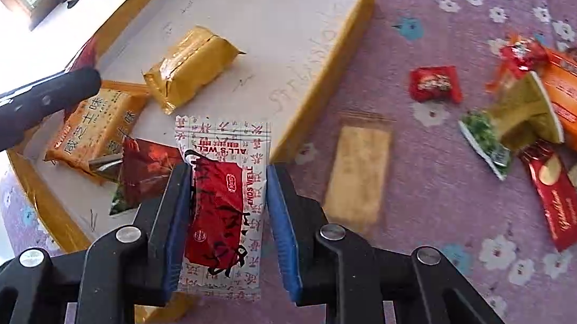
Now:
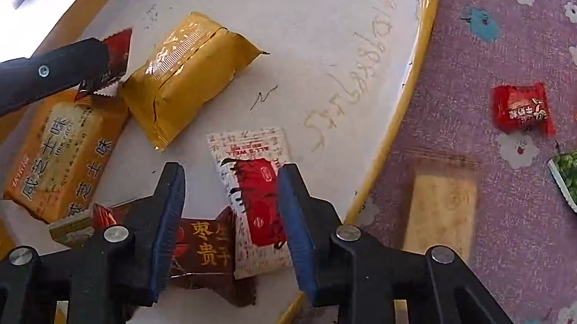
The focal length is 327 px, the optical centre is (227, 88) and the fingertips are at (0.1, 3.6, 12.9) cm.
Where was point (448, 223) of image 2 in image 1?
[367, 158]
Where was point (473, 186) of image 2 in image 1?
[387, 134]
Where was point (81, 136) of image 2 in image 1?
[114, 109]
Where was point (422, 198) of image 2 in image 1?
[347, 141]
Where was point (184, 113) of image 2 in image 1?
[187, 92]
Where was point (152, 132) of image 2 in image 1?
[165, 105]
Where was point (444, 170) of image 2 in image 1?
[364, 124]
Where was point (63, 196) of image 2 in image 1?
[98, 149]
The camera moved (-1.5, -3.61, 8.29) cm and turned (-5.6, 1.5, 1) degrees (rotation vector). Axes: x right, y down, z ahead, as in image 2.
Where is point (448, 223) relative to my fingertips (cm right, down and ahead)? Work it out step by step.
Match in image 1: (367, 158)
Lens distortion: too large to triangulate
Depth by eye ~ 11.0 cm
Right of the camera ~ 9.7 cm
Down from the camera ~ 5.9 cm
Offset = (right, down, depth) - fingertips = (9.7, 5.9, 11.0) - (0.1, 3.6, 12.9) = (9.6, 2.3, -1.9) cm
Would the fingertips close on that exact spot? no
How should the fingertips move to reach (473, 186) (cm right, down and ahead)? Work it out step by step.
Match in image 1: (387, 134)
Lens distortion: too large to triangulate
Depth by eye ~ 11.4 cm
Right of the camera ~ 11.3 cm
Down from the camera ~ 4.5 cm
Offset = (right, down, depth) - fingertips = (11.3, 4.5, 11.4) - (0.1, 3.6, 12.9) = (11.2, 0.9, -1.5) cm
Would the fingertips close on that exact spot? no
